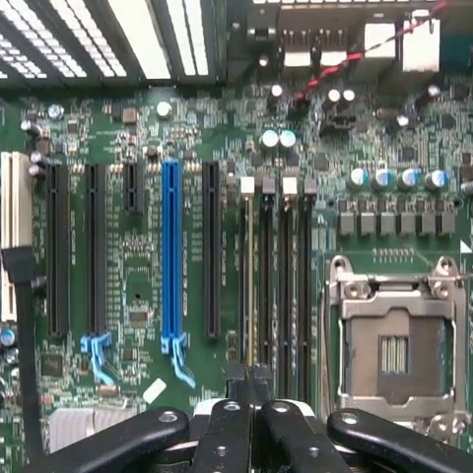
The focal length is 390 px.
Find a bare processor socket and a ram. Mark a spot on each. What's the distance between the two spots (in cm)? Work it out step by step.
Bare processor socket: at (392, 346), depth ≈ 20.3 cm
Ram: at (246, 276), depth ≈ 20.6 cm
Difference across the image ≈ 8.5 cm
Depth difference = 20.6 - 20.3 = 0.3 cm
Straight-line distance = sqrt(difference across the image^2 + depth difference^2) = sqrt(8.5^2 + 0.3^2) = 8.5 cm
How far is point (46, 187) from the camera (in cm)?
20.6
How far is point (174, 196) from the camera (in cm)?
20.0
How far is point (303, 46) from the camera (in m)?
0.191
